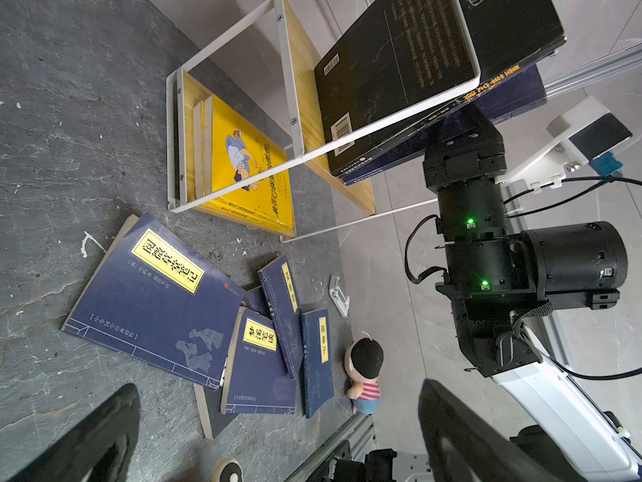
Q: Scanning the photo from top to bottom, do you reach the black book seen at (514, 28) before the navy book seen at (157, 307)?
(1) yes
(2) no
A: (1) yes
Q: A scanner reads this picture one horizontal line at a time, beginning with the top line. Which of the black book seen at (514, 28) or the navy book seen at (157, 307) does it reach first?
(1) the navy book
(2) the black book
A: (2) the black book
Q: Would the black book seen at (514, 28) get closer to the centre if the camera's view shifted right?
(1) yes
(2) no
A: (1) yes
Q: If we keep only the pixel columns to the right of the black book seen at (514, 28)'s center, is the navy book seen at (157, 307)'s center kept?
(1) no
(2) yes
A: (1) no
